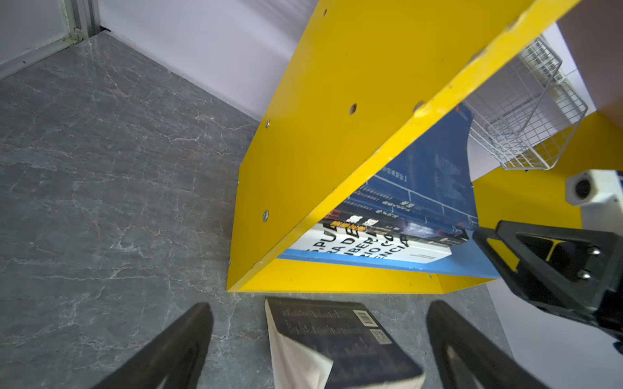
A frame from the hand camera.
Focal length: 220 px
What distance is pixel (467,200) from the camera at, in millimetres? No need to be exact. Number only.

234

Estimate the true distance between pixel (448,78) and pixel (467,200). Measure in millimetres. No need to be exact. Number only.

198

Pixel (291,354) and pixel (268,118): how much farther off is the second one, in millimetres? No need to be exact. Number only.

62

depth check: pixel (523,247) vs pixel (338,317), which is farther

pixel (338,317)

